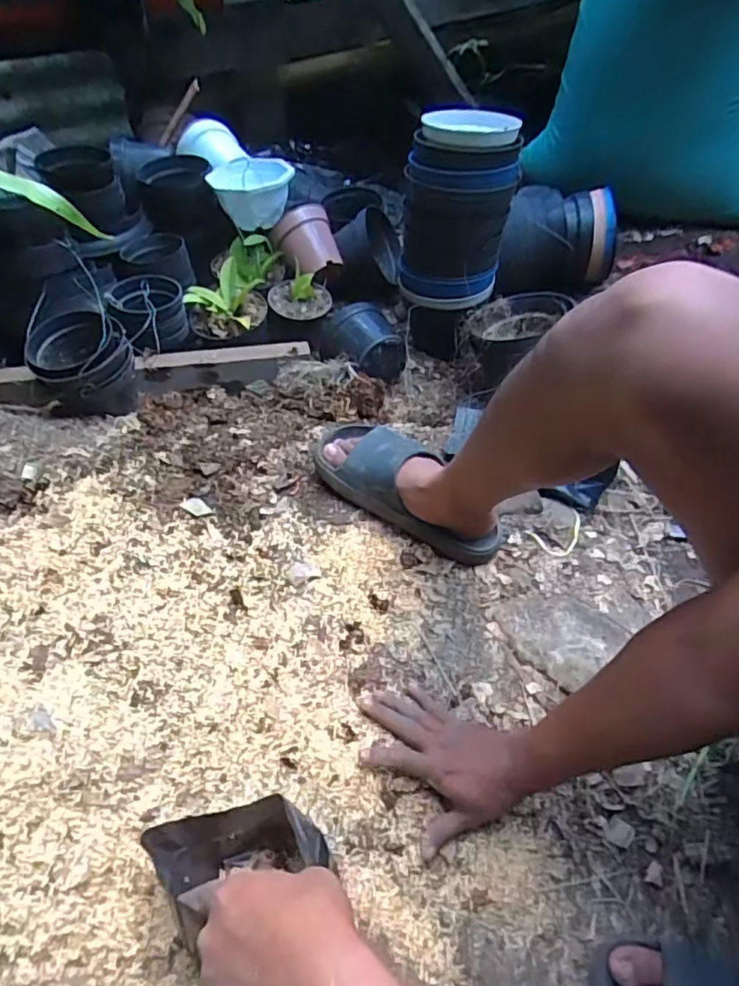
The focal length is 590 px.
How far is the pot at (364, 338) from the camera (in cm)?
108.8
